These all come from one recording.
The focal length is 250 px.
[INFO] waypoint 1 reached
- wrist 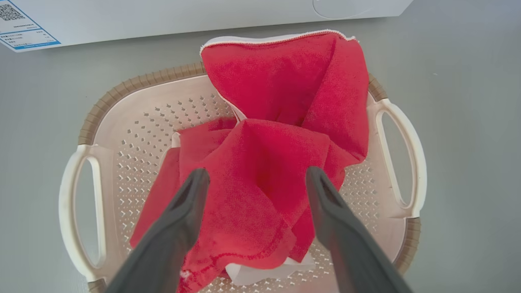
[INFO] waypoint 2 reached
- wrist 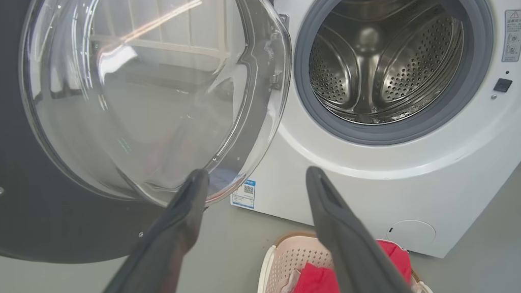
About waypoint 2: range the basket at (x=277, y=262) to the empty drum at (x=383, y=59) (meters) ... 0.593
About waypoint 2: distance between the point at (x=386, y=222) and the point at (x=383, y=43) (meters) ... 0.468
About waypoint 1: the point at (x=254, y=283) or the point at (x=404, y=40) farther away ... point at (x=404, y=40)
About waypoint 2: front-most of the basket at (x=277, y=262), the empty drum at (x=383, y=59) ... basket
